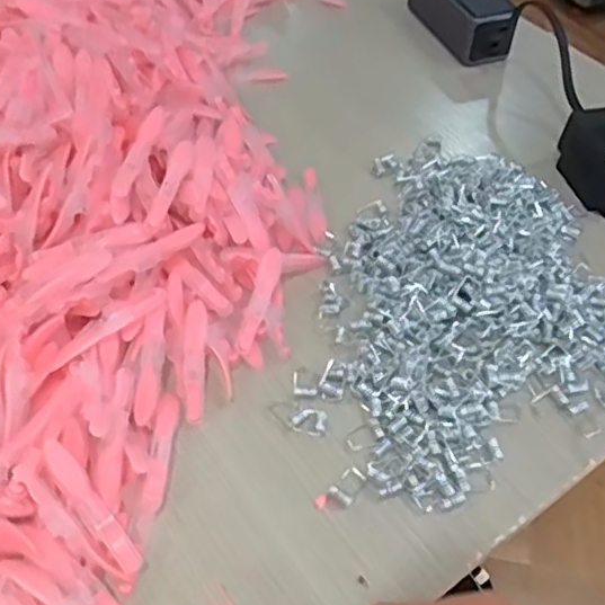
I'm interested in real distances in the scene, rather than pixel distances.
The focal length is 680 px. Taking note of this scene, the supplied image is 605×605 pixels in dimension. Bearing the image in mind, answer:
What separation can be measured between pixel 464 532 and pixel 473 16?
1.540 ft

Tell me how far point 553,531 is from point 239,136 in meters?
0.863

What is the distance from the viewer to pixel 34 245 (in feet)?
1.409

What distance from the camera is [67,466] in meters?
0.351

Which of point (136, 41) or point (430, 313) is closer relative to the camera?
point (430, 313)

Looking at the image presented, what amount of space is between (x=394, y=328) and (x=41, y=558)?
0.785 feet

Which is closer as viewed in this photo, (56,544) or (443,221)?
(56,544)

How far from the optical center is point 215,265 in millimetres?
448

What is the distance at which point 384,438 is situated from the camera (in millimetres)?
392

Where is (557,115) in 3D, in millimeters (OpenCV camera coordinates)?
(226, -166, 603)

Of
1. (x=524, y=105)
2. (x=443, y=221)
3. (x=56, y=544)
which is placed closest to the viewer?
(x=56, y=544)

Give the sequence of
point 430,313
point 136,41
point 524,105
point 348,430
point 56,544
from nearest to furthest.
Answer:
point 56,544, point 348,430, point 430,313, point 136,41, point 524,105

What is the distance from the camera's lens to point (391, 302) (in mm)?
450

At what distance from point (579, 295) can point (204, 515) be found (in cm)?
28.3

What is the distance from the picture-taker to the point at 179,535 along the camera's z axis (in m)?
0.363

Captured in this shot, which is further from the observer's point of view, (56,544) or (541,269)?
(541,269)

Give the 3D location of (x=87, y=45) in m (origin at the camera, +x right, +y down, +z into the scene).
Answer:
(-0.155, -0.185, 0.503)

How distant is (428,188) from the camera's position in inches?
20.44

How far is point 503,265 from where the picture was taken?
18.08 inches

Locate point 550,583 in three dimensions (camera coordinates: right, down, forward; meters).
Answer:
(0.381, 0.431, 1.023)

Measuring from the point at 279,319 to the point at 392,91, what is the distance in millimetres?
285

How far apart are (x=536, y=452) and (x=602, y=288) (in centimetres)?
13.6

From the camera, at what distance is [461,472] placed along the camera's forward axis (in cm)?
37.8
